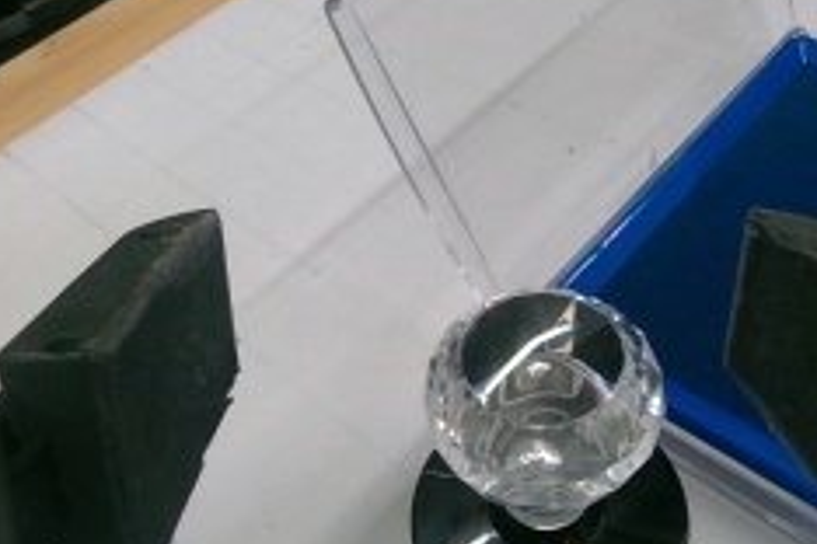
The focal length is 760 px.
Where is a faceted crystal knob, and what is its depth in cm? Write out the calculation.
Pixel: (542, 371)
Edges: (462, 479), (623, 319)
Span in the image = √((623 - 462)² + (479 - 319)²) = 227 px
Physical span ≈ 3.3 cm
Distance = focal length × physical span / span in the image = 760 × 3.3 / 227 = 11.0 cm
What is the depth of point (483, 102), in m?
0.175
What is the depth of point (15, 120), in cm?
32.8
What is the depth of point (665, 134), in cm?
23.1
